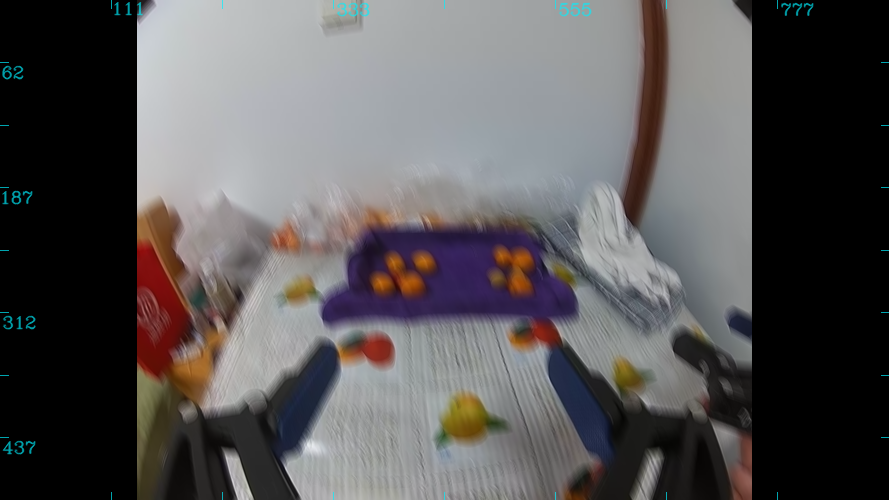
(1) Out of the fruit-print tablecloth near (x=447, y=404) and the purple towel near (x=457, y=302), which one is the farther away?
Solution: the purple towel
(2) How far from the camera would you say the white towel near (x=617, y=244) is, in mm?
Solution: around 444 mm
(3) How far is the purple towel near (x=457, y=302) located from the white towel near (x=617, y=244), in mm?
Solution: around 327 mm
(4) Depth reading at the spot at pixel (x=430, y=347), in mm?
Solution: around 354 mm
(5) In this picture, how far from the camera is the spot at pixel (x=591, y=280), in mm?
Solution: around 470 mm
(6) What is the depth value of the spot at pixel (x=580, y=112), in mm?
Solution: around 571 mm
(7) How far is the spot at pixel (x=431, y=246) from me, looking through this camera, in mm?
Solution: around 551 mm
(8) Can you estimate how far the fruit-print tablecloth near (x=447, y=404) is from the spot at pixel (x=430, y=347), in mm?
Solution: around 91 mm
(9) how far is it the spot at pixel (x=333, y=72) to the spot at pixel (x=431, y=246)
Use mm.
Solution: around 451 mm
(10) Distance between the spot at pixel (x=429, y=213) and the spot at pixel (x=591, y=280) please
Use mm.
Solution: around 359 mm
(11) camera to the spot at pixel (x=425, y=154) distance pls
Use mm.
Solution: around 603 mm
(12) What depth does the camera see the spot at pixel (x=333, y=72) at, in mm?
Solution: around 474 mm
